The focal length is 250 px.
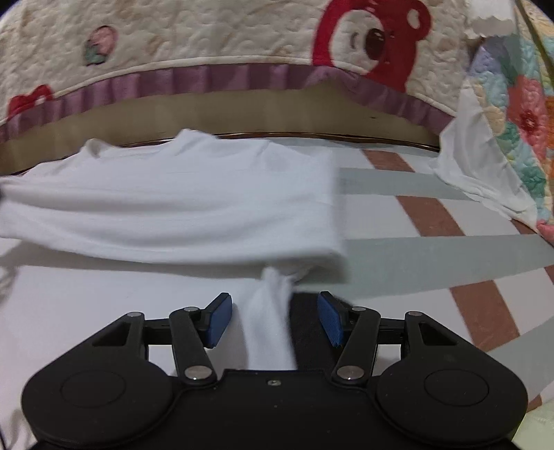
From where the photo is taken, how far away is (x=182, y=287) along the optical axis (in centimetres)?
18.3

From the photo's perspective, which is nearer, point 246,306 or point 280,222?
point 246,306

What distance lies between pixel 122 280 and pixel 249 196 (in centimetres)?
13.7

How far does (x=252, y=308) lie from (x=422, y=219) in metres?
0.22

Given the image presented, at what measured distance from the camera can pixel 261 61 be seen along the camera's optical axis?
0.30 metres

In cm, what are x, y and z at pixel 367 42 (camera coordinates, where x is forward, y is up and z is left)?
(25.9, 27.4, -13.2)

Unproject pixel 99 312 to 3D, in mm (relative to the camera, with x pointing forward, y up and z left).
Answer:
(163, -55, 133)

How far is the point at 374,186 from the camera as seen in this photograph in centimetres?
29.8

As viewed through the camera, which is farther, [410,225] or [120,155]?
[120,155]

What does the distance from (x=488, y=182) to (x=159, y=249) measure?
0.49 metres

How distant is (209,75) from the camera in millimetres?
312

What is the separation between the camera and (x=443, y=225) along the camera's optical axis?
251mm

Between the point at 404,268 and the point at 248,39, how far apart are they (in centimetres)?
34.8

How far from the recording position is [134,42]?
0.837 feet

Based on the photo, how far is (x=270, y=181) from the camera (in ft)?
0.86

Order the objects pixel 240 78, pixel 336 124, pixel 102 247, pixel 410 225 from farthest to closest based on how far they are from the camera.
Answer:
pixel 336 124, pixel 240 78, pixel 410 225, pixel 102 247

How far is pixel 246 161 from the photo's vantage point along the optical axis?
29.5 centimetres
